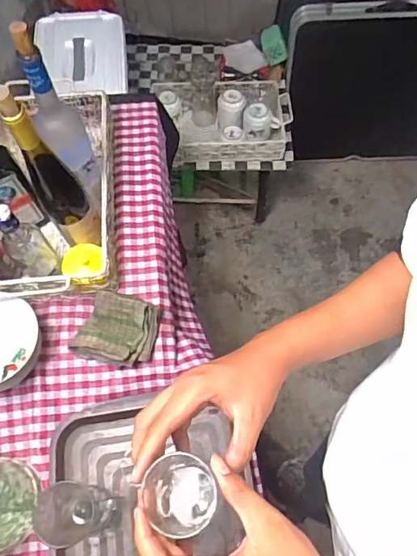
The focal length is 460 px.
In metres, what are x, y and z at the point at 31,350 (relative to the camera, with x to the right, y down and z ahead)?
(-0.274, 0.112, 0.727)

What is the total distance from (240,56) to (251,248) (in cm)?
66.7

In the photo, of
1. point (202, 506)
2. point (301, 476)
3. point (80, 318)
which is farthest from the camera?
point (301, 476)

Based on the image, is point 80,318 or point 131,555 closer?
point 131,555

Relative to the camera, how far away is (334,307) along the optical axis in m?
0.446

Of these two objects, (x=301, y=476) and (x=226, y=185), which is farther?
(x=226, y=185)

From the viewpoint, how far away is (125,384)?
0.772 m

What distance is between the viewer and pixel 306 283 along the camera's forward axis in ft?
5.569

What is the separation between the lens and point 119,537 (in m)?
0.719

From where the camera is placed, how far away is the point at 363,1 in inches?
55.76

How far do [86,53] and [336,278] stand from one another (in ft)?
3.661

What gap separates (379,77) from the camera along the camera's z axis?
1.678 metres

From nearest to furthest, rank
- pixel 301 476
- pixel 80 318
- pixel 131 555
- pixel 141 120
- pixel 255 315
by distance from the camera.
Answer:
pixel 131 555, pixel 80 318, pixel 141 120, pixel 301 476, pixel 255 315

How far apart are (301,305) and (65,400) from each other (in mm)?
1069

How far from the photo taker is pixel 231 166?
4.686 feet

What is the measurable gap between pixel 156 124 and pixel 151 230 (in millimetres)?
283

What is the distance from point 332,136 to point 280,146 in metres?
0.613

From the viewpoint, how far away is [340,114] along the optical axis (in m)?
1.831

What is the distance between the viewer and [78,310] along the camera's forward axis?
2.701 ft

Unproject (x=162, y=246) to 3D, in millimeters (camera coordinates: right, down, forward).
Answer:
(-86, -61, 880)

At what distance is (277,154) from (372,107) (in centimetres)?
65.6

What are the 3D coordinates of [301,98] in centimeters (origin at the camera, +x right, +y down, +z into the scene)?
(34.4, -66.7, 171.3)

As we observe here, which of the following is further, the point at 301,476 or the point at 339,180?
the point at 339,180
